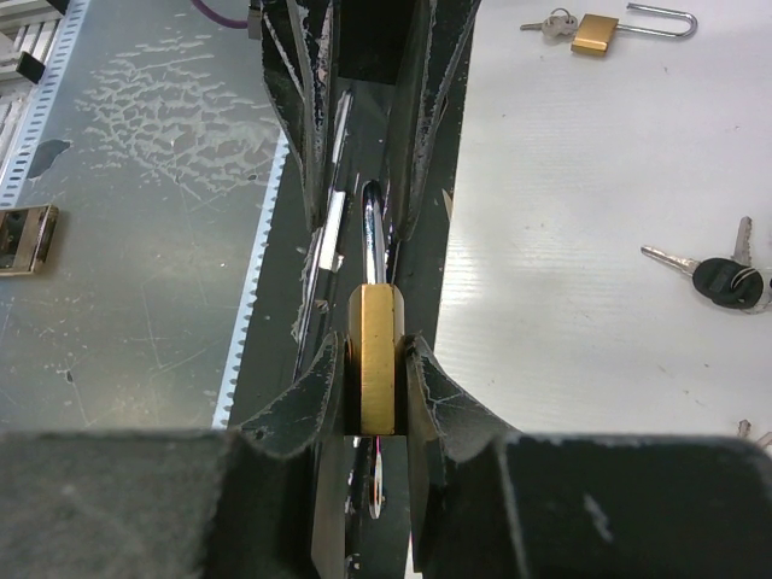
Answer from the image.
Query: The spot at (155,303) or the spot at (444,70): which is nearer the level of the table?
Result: The spot at (155,303)
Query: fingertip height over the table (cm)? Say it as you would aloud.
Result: Nineteen centimetres
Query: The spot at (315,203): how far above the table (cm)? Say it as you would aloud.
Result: Twenty-two centimetres
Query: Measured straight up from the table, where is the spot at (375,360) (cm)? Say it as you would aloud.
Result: Twenty-two centimetres
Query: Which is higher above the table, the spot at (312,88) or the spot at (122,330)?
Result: The spot at (312,88)
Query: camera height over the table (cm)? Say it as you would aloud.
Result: Thirty-three centimetres
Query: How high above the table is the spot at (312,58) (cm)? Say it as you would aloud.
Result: Twenty-four centimetres
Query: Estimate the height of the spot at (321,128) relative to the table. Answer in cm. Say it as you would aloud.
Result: Twenty-three centimetres
